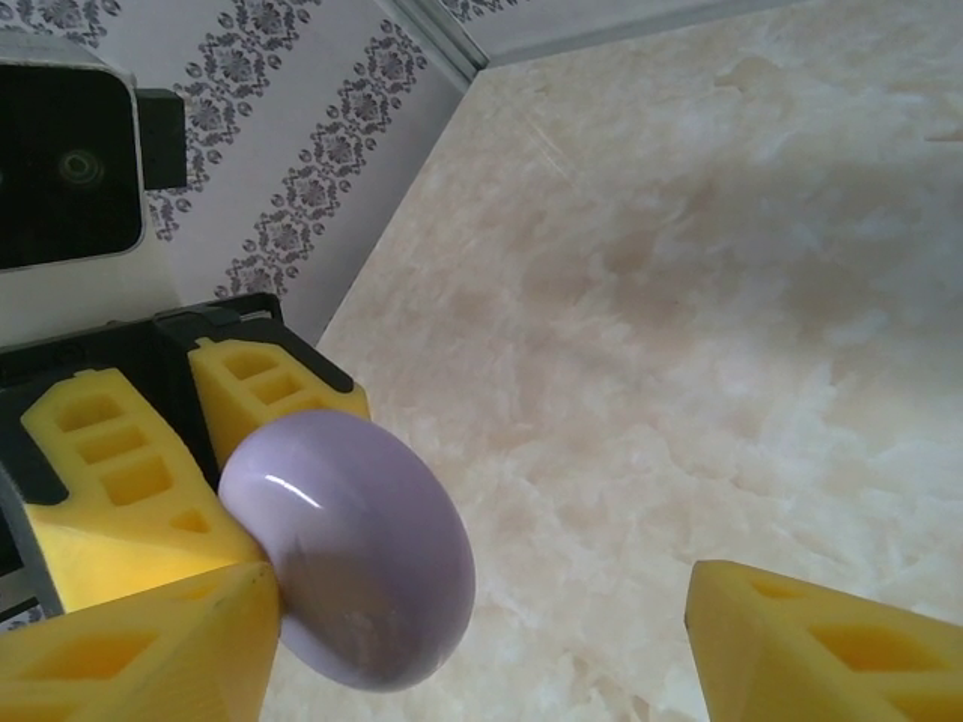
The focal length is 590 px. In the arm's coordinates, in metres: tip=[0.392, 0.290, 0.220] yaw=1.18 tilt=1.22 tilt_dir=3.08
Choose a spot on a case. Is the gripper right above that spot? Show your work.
Case: pixel (354, 549)
Where the gripper would land: (485, 590)
Offset right in the picture ≈ -0.007 m
Offset up in the picture ≈ 0.002 m
Picture right, in the arm's axes = (cos(yaw), sin(yaw)) = (cos(1.18), sin(1.18)) = (0.381, 0.925)
Picture up, in the arm's axes = (-sin(yaw), cos(yaw)) = (-0.925, 0.381)
Move = offset right × picture right + offset up × picture up = -0.007 × (0.381, 0.925) + 0.002 × (-0.925, 0.381) = (-0.005, -0.006) m
New position = tip + move = (0.392, 0.290) + (-0.005, -0.006) = (0.387, 0.284) m
Distance to move = √((-0.005)² + (-0.006)²) = 0.008 m
Lined up (within 0.02 m)? 0.008 < 0.02, so yes
